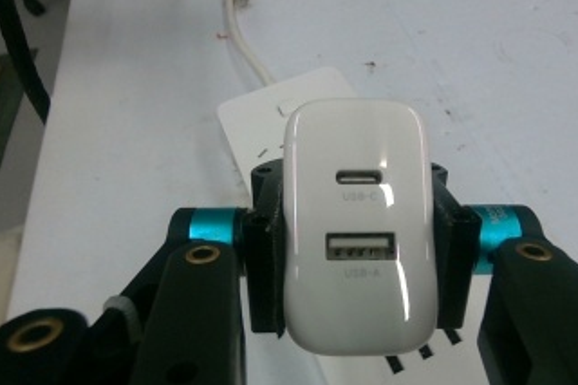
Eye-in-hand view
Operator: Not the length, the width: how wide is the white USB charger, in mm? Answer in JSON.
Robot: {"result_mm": 34}
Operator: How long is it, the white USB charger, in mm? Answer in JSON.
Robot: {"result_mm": 61}
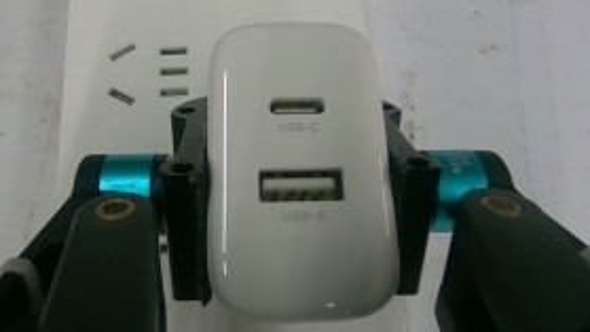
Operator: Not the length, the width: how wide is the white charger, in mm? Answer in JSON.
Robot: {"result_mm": 32}
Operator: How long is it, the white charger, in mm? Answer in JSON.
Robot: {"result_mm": 59}
